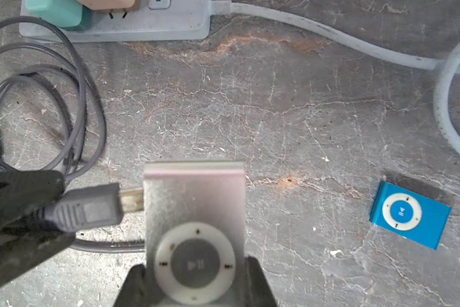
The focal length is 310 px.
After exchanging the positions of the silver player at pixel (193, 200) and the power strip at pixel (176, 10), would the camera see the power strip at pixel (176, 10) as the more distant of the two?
no
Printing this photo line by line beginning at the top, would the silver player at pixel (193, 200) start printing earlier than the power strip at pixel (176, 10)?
no
